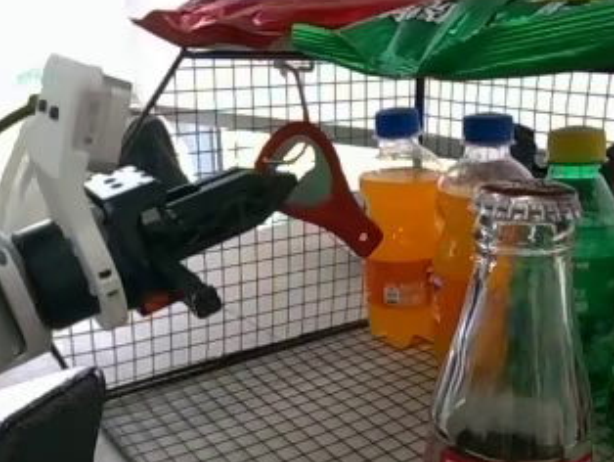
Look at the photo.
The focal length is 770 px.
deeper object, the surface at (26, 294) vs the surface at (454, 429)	surface at (26, 294)
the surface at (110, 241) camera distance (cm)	32.0
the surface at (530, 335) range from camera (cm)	21.1
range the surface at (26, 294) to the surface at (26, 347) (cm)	2.4
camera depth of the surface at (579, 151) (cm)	39.2
